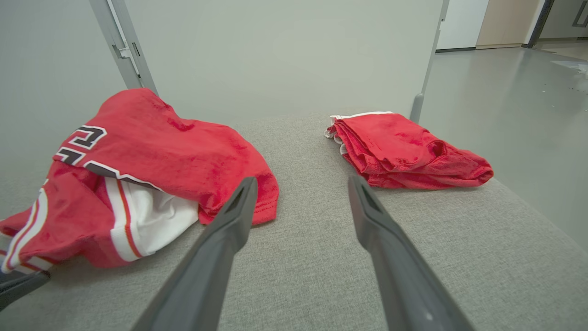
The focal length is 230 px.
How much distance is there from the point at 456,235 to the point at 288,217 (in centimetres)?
16.5

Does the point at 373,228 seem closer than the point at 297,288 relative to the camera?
Yes

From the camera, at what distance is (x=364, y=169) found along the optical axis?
25.0 centimetres

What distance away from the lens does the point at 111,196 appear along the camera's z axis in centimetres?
20.2

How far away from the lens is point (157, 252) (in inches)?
8.16

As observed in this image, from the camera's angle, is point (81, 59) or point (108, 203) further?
point (81, 59)

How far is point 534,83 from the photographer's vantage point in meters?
2.125

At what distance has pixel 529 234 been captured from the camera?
215 mm

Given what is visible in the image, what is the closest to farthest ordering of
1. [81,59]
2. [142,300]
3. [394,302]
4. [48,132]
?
[394,302]
[142,300]
[81,59]
[48,132]

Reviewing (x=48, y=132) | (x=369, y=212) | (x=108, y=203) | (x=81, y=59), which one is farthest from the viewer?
(x=48, y=132)

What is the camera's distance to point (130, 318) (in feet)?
0.543

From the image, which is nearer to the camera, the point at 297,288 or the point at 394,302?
the point at 394,302

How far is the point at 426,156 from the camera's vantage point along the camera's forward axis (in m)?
0.244

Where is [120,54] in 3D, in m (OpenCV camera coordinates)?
(-0.477, -0.307, 0.606)

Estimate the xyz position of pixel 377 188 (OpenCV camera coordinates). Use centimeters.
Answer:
(9.9, 2.7, 26.7)

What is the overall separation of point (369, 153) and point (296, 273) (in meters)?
0.153

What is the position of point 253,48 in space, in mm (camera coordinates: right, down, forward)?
(-120, -352, 677)

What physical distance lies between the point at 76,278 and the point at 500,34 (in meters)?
4.413

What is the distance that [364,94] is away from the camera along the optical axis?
851 millimetres

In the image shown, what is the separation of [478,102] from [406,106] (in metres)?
1.514

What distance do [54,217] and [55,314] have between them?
7.8cm

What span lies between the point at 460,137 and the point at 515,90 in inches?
46.61

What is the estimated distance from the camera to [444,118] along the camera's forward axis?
5.632 ft
